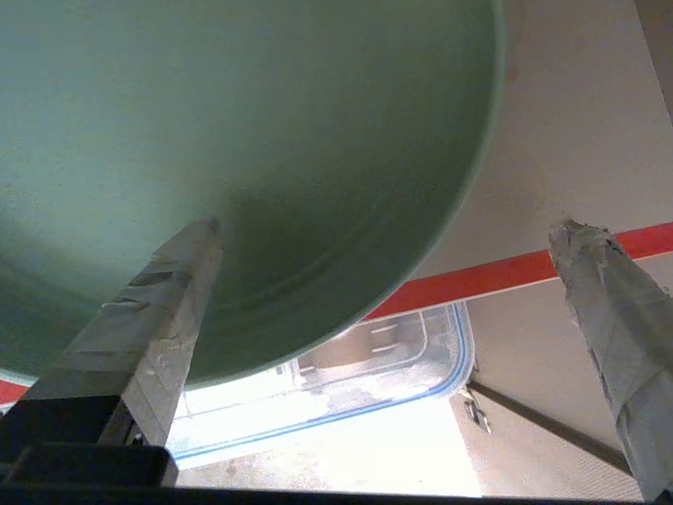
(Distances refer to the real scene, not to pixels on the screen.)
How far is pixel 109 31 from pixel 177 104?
36mm

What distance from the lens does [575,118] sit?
0.158 metres

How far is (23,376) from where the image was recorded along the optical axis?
0.114m

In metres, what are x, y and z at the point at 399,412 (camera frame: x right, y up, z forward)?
(0.047, -0.118, 0.330)

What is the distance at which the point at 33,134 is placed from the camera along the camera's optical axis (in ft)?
0.505

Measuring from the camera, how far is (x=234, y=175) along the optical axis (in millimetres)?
154

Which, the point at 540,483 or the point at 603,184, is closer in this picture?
the point at 603,184

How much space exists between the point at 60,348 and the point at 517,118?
6.34 inches

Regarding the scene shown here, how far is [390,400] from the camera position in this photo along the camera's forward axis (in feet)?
1.087

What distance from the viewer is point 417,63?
15.1 centimetres

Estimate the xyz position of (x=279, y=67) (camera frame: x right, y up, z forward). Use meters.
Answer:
(-0.020, 0.065, 0.160)

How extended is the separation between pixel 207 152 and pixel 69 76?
2.17 inches

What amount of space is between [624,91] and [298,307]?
0.458 ft

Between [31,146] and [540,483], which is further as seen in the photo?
[540,483]

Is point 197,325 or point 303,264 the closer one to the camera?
point 197,325

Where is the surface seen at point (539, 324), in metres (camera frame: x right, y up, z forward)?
(0.131, -0.047, 0.287)

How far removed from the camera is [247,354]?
0.123 meters

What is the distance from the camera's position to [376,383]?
335 millimetres

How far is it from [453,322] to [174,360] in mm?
279

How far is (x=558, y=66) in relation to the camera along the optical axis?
0.528 ft

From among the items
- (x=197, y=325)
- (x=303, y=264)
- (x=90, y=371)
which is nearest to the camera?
(x=90, y=371)

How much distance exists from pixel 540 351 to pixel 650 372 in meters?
0.235

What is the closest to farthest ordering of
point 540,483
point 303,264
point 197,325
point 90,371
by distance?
point 90,371, point 197,325, point 303,264, point 540,483
